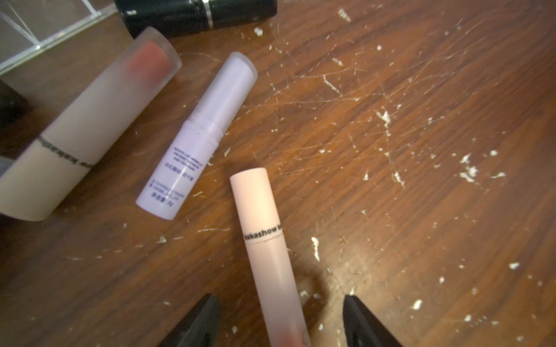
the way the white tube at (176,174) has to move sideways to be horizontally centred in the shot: right.
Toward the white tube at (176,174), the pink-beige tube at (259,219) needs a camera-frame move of 4 cm left, 2 cm up and 0 cm back.
